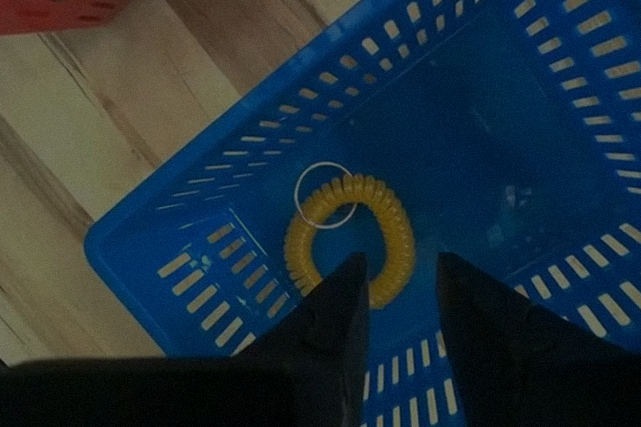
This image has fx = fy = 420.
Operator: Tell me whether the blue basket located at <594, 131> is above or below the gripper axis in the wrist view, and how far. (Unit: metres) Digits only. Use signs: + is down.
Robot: -0.027
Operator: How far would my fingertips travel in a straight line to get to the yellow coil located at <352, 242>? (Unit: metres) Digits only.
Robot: 0.058
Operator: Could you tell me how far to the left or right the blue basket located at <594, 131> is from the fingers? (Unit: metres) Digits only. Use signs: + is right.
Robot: 0.064
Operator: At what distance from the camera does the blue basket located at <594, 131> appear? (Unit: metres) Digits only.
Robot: 0.139
